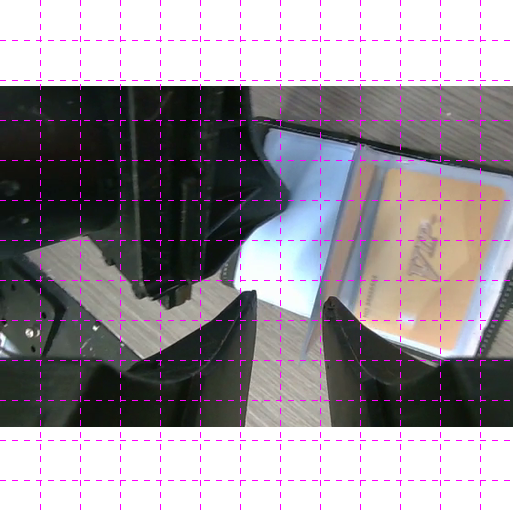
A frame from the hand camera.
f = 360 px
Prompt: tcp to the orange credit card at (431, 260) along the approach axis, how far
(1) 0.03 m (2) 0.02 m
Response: (1)

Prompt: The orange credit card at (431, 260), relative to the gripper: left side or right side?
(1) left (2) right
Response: (2)

